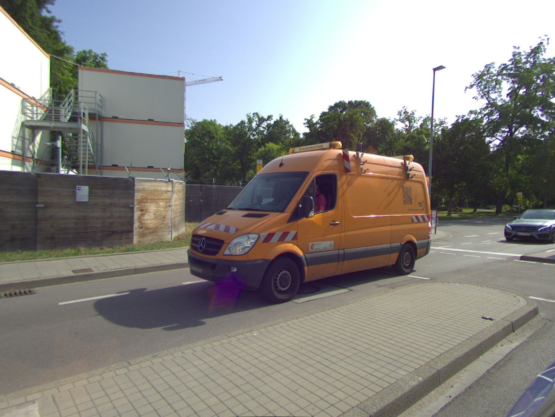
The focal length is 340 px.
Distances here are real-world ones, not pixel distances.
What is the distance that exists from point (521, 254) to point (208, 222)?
9906 millimetres

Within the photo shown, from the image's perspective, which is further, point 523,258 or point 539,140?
point 539,140

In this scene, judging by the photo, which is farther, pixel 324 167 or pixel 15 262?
pixel 15 262

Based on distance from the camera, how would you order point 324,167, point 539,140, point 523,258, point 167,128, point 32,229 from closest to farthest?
point 324,167 < point 32,229 < point 523,258 < point 167,128 < point 539,140

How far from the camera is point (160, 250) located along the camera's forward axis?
31.5ft

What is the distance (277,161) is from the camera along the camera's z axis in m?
7.10

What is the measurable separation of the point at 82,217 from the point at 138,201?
167 centimetres

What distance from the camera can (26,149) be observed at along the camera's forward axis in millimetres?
16140

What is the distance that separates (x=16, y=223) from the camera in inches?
345

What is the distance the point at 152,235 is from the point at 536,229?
15.6 m

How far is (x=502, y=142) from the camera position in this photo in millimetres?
42685

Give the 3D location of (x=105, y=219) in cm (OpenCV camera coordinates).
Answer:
(-511, 32, 1012)

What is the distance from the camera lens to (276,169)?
22.0ft

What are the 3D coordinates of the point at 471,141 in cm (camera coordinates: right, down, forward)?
(2242, -743, 4003)

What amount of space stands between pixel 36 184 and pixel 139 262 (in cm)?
376

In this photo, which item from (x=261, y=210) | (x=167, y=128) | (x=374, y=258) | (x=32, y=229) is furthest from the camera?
(x=167, y=128)

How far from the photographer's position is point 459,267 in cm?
855

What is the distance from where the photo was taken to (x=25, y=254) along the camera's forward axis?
335 inches

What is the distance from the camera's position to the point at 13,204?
343 inches

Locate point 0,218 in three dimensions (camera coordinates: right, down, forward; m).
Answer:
(-6.95, 0.24, 8.52)

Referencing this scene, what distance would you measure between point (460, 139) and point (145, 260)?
40.6 meters

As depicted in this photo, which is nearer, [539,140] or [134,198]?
[134,198]

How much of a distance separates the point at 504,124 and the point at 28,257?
180 feet
